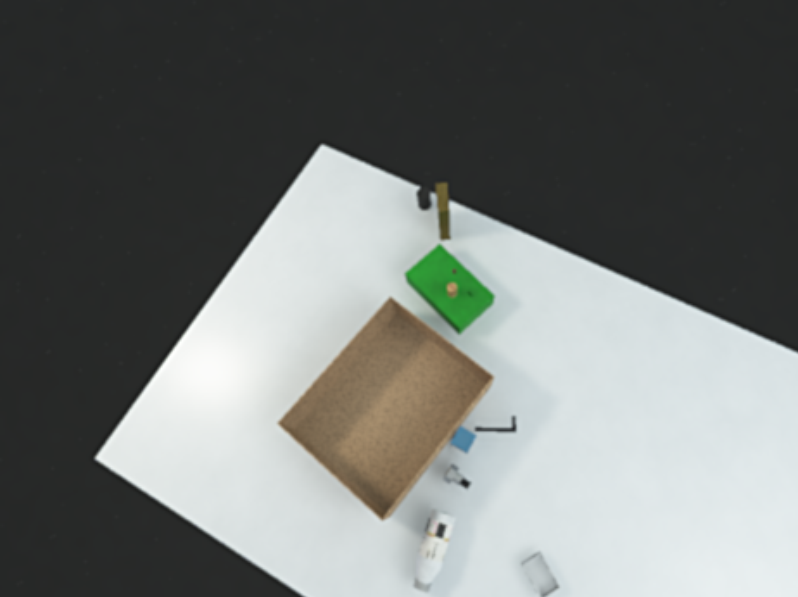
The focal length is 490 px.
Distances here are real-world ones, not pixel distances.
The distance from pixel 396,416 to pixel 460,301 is 0.28 m.
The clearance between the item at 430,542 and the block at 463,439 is 0.12 m.
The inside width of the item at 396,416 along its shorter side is 0.26 m.
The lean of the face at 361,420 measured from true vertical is 90 degrees.
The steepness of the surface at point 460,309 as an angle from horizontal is 1 degree.
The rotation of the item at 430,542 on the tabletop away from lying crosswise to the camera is 70 degrees.
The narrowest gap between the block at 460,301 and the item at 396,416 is 0.05 m.
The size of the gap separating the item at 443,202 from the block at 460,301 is 0.03 m.
